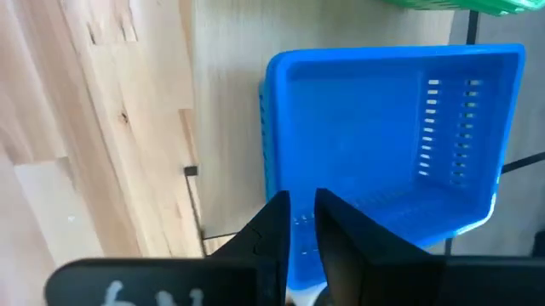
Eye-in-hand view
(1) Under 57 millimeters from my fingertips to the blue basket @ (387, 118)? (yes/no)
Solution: no
